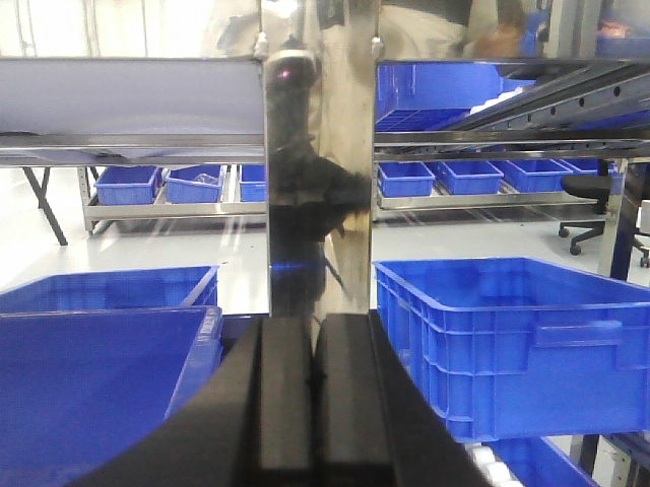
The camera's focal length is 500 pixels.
In this image, the depth of pixel (416, 399) is roughly 0.09 m.
Depth-wise, pixel (632, 288) exceeds pixel (159, 22) by 0.48 m.
Behind pixel (415, 468), at a greater camera distance, sits pixel (449, 122), by 0.62 m.
The camera sees pixel (328, 335) at a depth of 0.11 m.
The Euclidean distance from pixel (415, 468) to pixel (449, 122) measures 0.66 m.
